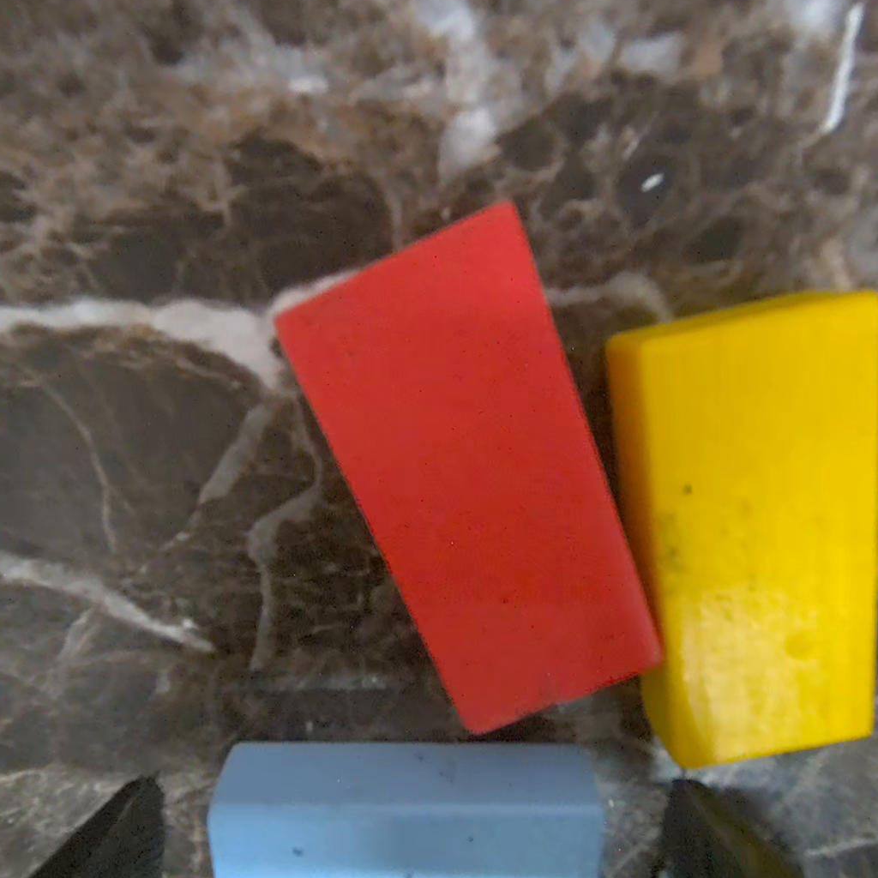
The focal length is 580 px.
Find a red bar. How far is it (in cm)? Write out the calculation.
Location: (464, 465)
Edges: (366, 522), (589, 429)
Span in the image = sqrt((589 - 366)^2 + (522 - 429)^2) = 242 px
Real span ≈ 2.9 cm
Distance = focal length * real span / span in the image = 580 * 2.9 / 242 = 7.0 cm
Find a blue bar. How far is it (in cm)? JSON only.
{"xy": [402, 850], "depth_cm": 8.8}
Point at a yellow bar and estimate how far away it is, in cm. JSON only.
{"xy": [753, 526], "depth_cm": 7.3}
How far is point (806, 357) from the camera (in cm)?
6.7
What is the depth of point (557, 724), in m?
0.099
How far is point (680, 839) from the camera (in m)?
0.091
